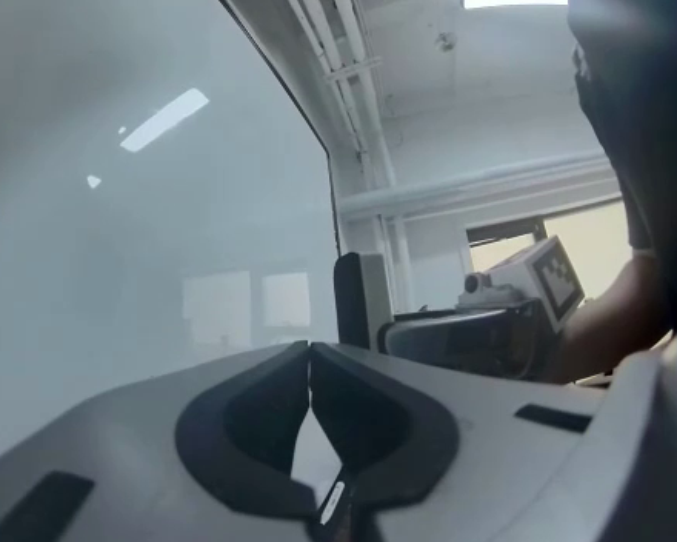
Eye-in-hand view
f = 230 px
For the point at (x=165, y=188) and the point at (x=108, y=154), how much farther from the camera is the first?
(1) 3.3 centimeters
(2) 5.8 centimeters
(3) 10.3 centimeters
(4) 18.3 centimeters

(2) 5.8 centimeters

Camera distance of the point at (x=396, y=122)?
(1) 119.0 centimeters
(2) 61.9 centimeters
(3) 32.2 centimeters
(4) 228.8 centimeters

(4) 228.8 centimeters

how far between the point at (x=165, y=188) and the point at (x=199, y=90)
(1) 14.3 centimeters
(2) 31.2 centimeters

(1) 14.3 centimeters

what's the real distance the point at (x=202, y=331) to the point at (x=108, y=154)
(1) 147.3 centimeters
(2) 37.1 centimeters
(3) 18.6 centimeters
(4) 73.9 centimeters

(3) 18.6 centimeters

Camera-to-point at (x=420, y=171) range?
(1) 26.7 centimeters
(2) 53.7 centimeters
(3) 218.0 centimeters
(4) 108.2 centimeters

(3) 218.0 centimeters

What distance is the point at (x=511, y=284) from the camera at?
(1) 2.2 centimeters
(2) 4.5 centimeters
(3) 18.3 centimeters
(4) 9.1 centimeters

(3) 18.3 centimeters

